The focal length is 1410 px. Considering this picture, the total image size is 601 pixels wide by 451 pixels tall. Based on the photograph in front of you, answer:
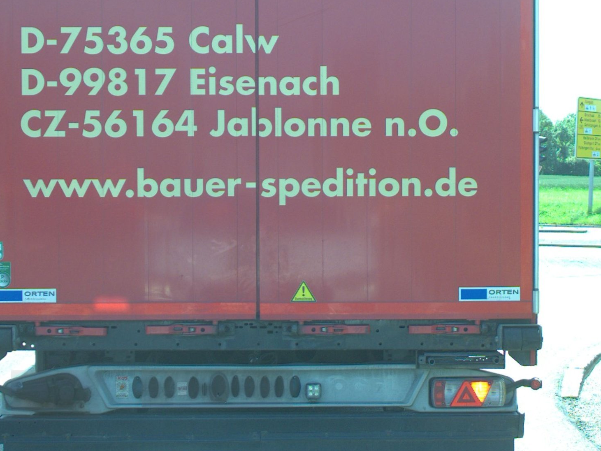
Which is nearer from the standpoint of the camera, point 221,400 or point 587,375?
point 221,400

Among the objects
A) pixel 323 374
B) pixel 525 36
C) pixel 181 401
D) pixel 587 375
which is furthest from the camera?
pixel 587 375

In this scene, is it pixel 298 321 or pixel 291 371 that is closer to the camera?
pixel 298 321

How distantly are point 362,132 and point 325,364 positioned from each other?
2435 millimetres

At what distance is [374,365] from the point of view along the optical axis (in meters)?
8.50

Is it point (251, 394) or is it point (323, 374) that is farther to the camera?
point (323, 374)

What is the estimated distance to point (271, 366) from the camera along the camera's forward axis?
8552 millimetres

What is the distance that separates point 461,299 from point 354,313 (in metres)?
0.61

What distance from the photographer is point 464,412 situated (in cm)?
650

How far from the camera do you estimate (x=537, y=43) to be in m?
6.28

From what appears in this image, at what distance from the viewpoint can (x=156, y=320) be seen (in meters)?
6.32

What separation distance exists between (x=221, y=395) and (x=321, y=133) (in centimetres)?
129

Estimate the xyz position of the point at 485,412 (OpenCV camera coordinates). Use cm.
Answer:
(85, 86, 650)

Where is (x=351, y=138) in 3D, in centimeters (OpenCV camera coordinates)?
(24, -40, 651)

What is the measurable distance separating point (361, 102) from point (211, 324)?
3.97 ft

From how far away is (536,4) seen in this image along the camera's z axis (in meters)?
6.27

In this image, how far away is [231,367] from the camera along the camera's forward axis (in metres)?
8.72

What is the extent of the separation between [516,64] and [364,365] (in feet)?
9.06

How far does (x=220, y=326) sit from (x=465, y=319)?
1114mm

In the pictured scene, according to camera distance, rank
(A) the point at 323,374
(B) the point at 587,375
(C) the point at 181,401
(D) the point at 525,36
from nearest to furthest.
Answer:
(D) the point at 525,36
(C) the point at 181,401
(A) the point at 323,374
(B) the point at 587,375

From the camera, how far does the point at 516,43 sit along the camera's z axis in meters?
6.30

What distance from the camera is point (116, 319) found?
633cm

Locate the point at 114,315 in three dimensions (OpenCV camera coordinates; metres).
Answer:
(-0.83, 0.40, 6.32)
